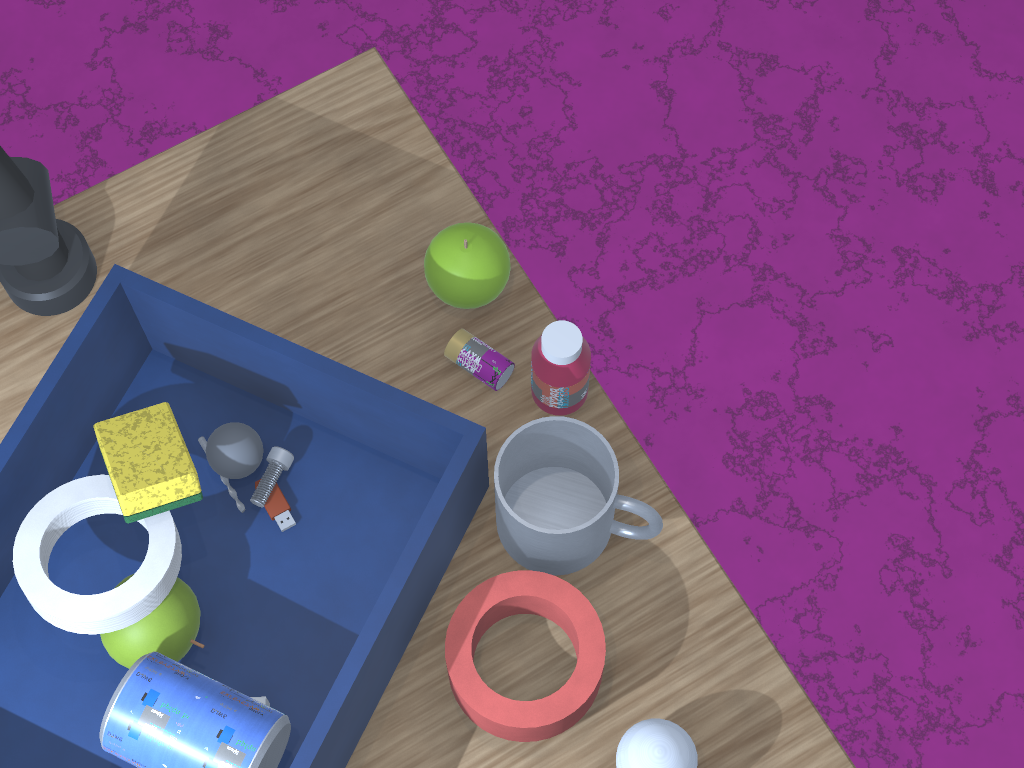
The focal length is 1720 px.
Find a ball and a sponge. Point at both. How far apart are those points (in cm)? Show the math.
Ball: pixel (234, 450), depth ≈ 127.5 cm
Sponge: pixel (148, 462), depth ≈ 119.4 cm
Difference across the image ≈ 4.7 cm
Depth difference = 127.5 - 119.4 = 8.1 cm
Distance = sqrt(difference across the image^2 + depth difference^2) = sqrt(4.7^2 + 8.1^2) = 9.4 cm
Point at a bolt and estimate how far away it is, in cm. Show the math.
Position in the image: (272, 474)
Edge pixels: (256, 505), (284, 449)
Size in the image = sqrt((284 - 256)^2 + (505 - 449)^2) = 63 px
Real size ≈ 4.7 cm
Distance = focal length * real size / size in the image = 1720 * 4.7 / 63 = 128.3 cm
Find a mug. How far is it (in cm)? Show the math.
Position in the image: (560, 495)
Edge pixels: (496, 521), (618, 468)
Size in the image = sqrt((618 - 496)^2 + (521 - 468)^2) = 133 px
Real size ≈ 9.5 cm
Distance = focal length * real size / size in the image = 1720 * 9.5 / 133 = 122.9 cm
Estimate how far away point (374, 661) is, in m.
1.167
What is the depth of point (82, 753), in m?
1.229
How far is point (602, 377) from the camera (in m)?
2.089
